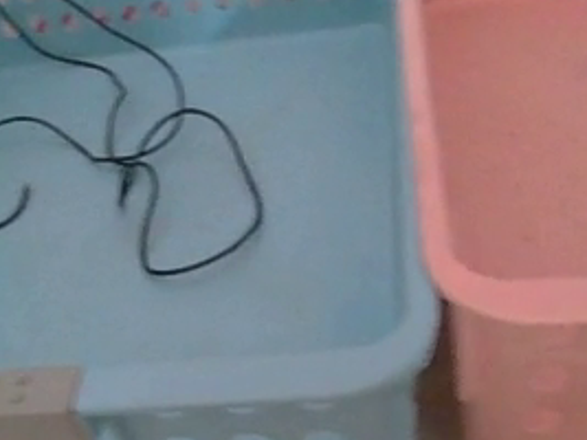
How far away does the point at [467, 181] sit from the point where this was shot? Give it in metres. 0.309 metres or so.
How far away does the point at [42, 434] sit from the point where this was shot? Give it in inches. 6.0 inches, roughly.
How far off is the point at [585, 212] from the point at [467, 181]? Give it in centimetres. The distance is about 4.2 centimetres.
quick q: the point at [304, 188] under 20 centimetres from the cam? Nope
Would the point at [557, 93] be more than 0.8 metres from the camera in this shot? Nope
